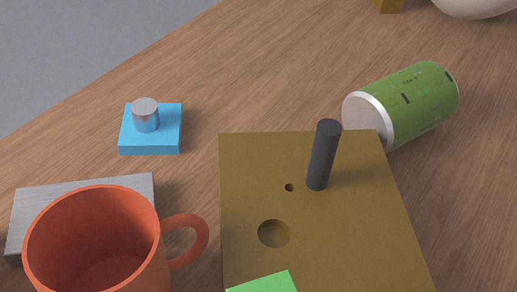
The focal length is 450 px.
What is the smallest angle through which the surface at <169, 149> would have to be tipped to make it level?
90°.
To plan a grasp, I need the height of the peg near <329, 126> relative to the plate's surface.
6.9cm.
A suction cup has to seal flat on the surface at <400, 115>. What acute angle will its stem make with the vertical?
43°.
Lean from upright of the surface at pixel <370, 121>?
0°.
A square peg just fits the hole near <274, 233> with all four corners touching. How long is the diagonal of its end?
2.7cm.
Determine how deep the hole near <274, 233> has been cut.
1.0cm.
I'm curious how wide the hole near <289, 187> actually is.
0.9cm.
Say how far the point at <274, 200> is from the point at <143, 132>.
17.5cm.
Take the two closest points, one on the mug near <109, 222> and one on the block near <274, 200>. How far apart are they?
0.9cm.
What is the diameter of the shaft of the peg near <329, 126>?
1.9cm.
